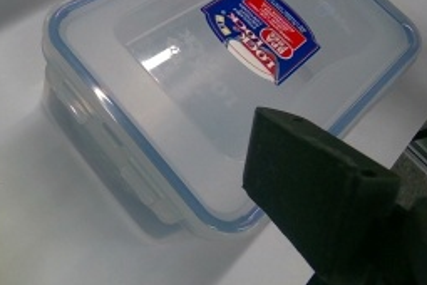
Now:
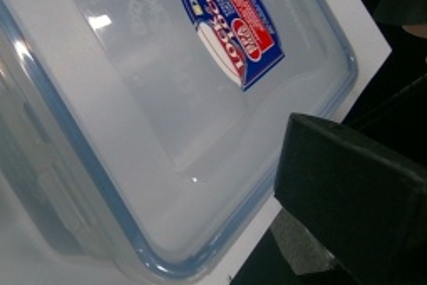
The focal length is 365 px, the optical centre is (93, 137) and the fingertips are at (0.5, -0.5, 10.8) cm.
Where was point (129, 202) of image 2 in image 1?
[186, 179]
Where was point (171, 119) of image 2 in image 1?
[212, 117]
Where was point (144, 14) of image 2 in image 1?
[180, 45]
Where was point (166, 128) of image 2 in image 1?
[209, 124]
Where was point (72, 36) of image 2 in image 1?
[128, 73]
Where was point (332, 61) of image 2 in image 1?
[384, 37]
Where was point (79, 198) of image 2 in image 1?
[149, 181]
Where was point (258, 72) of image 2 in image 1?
[292, 67]
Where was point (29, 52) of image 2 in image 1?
[104, 94]
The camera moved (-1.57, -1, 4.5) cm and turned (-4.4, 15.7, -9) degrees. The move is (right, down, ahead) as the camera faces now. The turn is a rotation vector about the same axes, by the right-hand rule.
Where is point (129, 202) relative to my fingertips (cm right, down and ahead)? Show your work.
In image 1: (186, 179)
Lens distortion: small
Corrected for the turn = (186, 179) rotated by (4.4, -15.7, 9) degrees = (79, 156)
Parallax in x = 79 − 129 = -50 px
Pixels from centre = 79 − 93 = -14 px
Depth = (focal length × move right − pixels from centre × move ahead) ÷ parallax = (365 × (-1.57) − (-14) × 4.5) ÷ (-50) = (-573.05 − (-63)) ÷ (-50) = -510.05 ÷ (-50) = 10.2 cm
Right of the camera = (x − centre x) × depth ÷ focal length = (129 − 93) × 10.2 ÷ 365 = 1.0 cm
Down from the camera = (y − centre y) × depth ÷ focal length = (202 − 137) × 10.2 ÷ 365 = 1.8 cm
Offset = (right, down, depth) − fingertips = (1.0, 1.8, 10.2) − (0.5, -0.5, 10.8) = (0.5, 2.3, -0.6) cm
If I closed now, would that point be between the fingertips? no
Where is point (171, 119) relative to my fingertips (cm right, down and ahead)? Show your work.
In image 1: (212, 117)
Lens distortion: small
Corrected for the turn = (212, 117) rotated by (4.4, -15.7, 9) degrees = (112, 101)
Parallax in x = 112 − 171 = -59 px
Pixels from centre = 112 − 93 = 19 px
Depth = (focal length × move right − pixels from centre × move ahead) ÷ parallax = (365 × (-1.57) − 19 × 4.5) ÷ (-59) = (-573.05 − 85.5) ÷ (-59) = -658.55 ÷ (-59) = 11.2 cm
Right of the camera = (x − centre x) × depth ÷ focal length = (171 − 93) × 11.2 ÷ 365 = 2.4 cm
Down from the camera = (y − centre y) × depth ÷ focal length = (119 − 137) × 11.2 ÷ 365 = -0.6 cm
Offset = (right, down, depth) − fingertips = (2.4, -0.6, 11.2) − (0.5, -0.5, 10.8) = (1.9, -0.1, 0.4) cm
If I closed now, would that point be between the fingertips? yes
